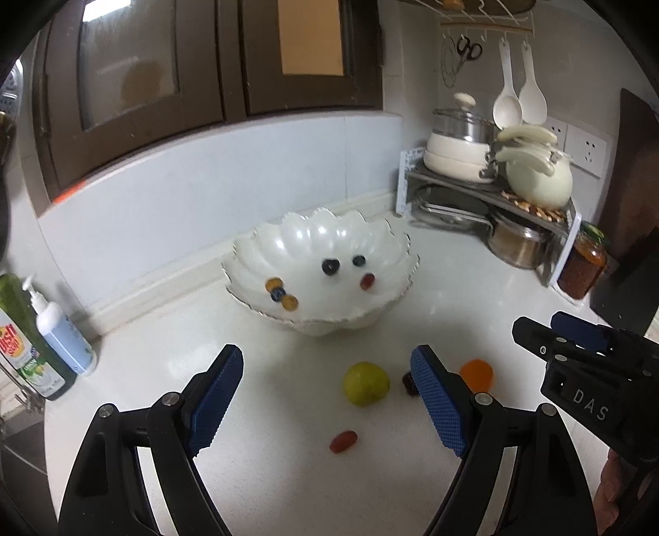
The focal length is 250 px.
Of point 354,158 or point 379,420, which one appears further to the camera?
point 354,158

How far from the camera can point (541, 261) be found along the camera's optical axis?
1.327ft

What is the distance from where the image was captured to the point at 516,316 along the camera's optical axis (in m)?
0.326

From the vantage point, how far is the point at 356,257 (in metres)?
0.429

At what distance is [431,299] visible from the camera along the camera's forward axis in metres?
0.374

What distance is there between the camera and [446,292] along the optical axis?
0.384m

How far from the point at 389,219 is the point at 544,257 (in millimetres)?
390

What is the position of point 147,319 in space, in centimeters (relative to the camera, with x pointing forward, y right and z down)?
(36.2, -31.6, 6.9)

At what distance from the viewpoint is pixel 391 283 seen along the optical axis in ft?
1.191

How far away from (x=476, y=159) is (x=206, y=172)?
495 millimetres

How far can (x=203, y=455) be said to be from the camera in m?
0.201

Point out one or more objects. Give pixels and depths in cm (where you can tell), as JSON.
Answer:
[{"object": "dark board", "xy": [634, 214]}, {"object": "corner rack", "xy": [486, 193], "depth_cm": 40.4}, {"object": "dark fruit", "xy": [408, 382]}, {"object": "red grape tomato", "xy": [343, 441], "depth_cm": 21.0}, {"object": "jar", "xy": [585, 263]}, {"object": "white scalloped bowl", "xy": [247, 263], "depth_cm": 40.0}]

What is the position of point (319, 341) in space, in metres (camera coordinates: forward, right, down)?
(0.327, -0.009, 0.080)

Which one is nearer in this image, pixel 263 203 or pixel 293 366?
pixel 293 366

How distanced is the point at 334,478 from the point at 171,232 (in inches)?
16.27

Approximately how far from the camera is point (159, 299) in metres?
0.382

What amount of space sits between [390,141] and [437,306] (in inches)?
16.06

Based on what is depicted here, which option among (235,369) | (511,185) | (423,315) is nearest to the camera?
(235,369)
